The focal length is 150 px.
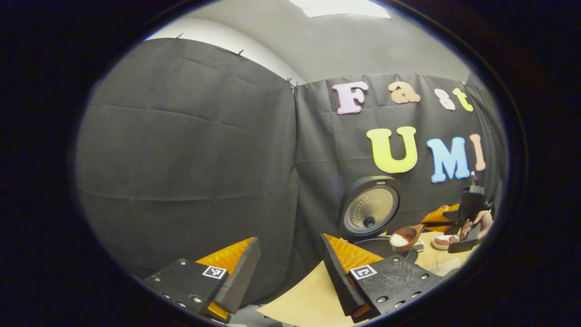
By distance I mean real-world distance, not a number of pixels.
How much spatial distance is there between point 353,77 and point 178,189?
1561 mm

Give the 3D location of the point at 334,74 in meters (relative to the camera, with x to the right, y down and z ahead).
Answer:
(0.941, -2.214, 2.477)

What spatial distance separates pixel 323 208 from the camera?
942mm

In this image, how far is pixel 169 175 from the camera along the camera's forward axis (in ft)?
1.445

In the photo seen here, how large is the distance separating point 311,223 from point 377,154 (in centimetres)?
71.8

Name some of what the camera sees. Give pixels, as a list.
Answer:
- wooden spoon [406, 236]

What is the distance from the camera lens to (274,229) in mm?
846

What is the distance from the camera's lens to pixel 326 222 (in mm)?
919

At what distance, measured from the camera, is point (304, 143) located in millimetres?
1107

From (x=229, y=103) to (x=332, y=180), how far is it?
855mm

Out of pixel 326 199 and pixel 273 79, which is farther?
pixel 273 79

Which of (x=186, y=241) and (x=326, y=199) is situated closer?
(x=186, y=241)

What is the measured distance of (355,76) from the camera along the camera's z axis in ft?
3.280

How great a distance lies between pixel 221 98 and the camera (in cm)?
67.0

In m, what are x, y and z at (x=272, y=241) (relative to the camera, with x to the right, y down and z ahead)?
(-0.121, 0.574, 0.814)

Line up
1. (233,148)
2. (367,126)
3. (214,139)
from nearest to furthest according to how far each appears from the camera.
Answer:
(214,139), (233,148), (367,126)

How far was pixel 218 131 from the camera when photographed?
65.7cm

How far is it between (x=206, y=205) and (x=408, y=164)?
3.819 feet
